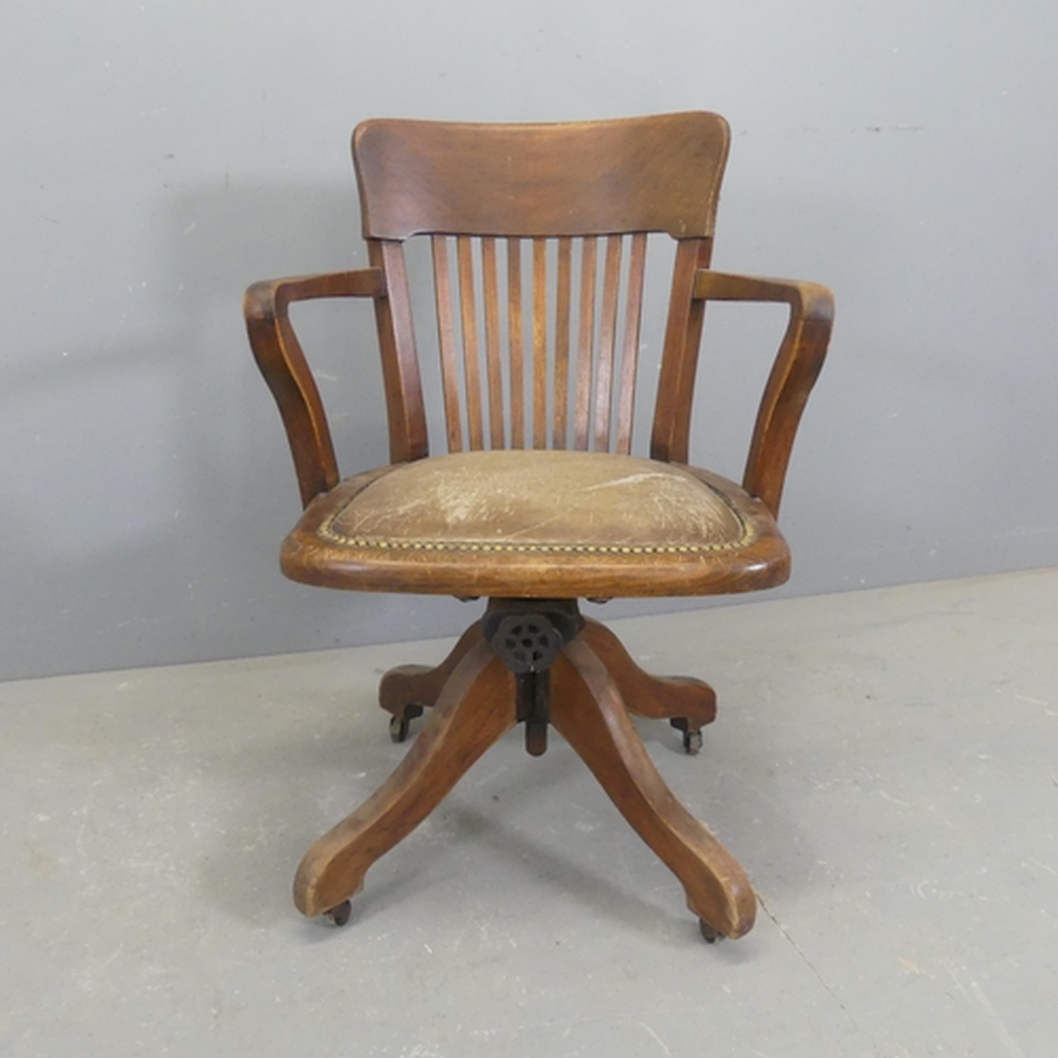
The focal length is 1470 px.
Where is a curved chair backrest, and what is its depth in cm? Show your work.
Position in the image: (540, 274)
Edge pixels: (515, 447), (566, 125)
Apparent span = √((566 − 515)² + (447 − 125)²) = 326 px
Actual span ≈ 38.6 cm
Distance = focal length × actual span ÷ apparent span = 1470 × 38.6 ÷ 326 = 174.1 cm
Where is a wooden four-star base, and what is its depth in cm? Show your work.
Position in the image: (582, 726)
Edge pixels: (307, 853), (697, 743)
Apparent span = √((697 − 307)² + (853 − 743)²) = 405 px
Actual span ≈ 42.2 cm
Distance = focal length × actual span ÷ apparent span = 1470 × 42.2 ÷ 405 = 153.2 cm
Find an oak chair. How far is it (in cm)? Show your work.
Position in the image: (538, 462)
Edge pixels: (544, 125), (703, 932)
Apparent span = √((703 − 544)² + (932 − 125)²) = 823 px
Actual span ≈ 86.8 cm
Distance = focal length × actual span ÷ apparent span = 1470 × 86.8 ÷ 823 = 155.0 cm
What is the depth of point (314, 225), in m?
1.946
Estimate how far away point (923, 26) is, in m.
2.057
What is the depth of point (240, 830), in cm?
165.7
